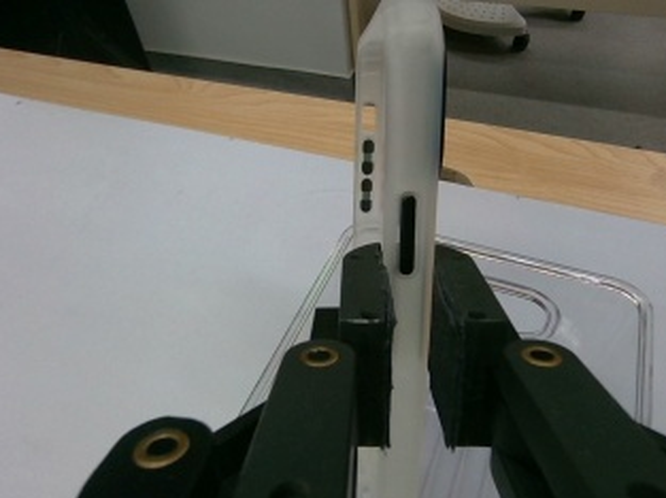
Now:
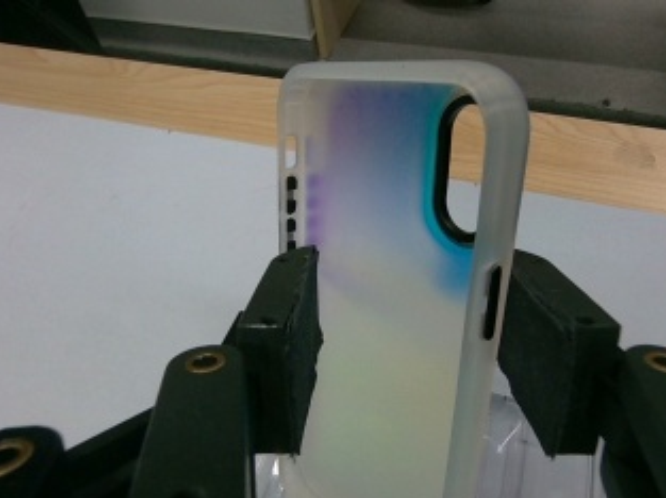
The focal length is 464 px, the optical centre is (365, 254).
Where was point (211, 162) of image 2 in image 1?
[269, 167]
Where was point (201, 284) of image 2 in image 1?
[257, 271]
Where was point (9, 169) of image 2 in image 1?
[86, 165]
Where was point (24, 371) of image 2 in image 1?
[93, 338]
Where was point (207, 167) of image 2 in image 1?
[265, 170]
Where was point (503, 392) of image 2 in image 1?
hidden
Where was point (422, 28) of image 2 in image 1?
[456, 72]
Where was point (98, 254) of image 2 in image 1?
[164, 241]
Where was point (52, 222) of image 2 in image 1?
[122, 211]
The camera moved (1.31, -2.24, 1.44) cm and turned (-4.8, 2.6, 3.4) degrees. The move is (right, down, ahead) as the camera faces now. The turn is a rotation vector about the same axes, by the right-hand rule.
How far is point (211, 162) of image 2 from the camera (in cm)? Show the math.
In image 1: (269, 167)
Lens distortion: small
With the camera's turn undone = (269, 167) rotated by (4.8, -2.6, -3.4) degrees = (238, 132)
Shift in y = 132 − 162 = -30 px
Pixels from centre = 132 − 254 = -122 px
Depth = (focal length × move down − pixels from centre × move ahead) ÷ shift = (464 × (-2.24) − (-122) × 1.44) ÷ (-30) = (-1039.36 − (-175.68)) ÷ (-30) = -863.68 ÷ (-30) = 28.8 cm
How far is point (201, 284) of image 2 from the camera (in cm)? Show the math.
In image 1: (257, 271)
Lens distortion: small
With the camera's turn undone = (257, 271) rotated by (4.8, -2.6, -3.4) degrees = (235, 239)
Shift in y = 239 − 284 = -45 px
Pixels from centre = 239 − 254 = -15 px
Depth = (focal length × move down − pixels from centre × move ahead) ÷ shift = (464 × (-2.24) − (-15) × 1.44) ÷ (-45) = (-1039.36 − (-21.6)) ÷ (-45) = -1017.76 ÷ (-45) = 22.6 cm
